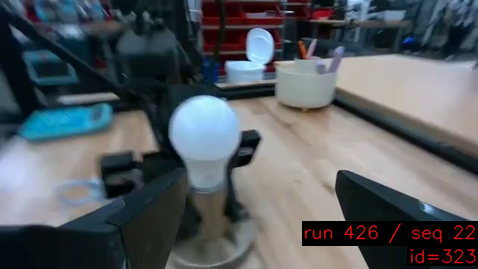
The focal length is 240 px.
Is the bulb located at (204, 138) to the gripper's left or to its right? left
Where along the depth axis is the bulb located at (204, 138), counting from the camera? 18.2 centimetres
